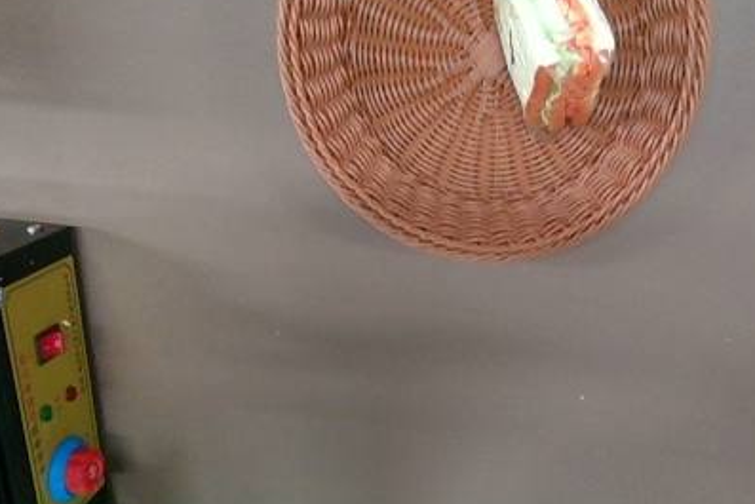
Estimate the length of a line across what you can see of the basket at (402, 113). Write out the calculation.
True size ≈ 29.3 cm
Opposite edges: (280, 71), (706, 71)
Apparent size = 706 - 280 = 426 px
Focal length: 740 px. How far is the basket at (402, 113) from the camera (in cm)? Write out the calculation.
Depth = focal length * true size / apparent size = 740 * 29.3 / 426 = 50.9 cm
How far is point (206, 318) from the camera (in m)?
0.649
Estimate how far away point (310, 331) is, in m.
0.648
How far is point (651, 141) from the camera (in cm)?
52.8
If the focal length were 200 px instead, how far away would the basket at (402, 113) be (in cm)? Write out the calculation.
Depth = focal length * true size / apparent size = 200 * 29.3 / 426 = 13.8 cm
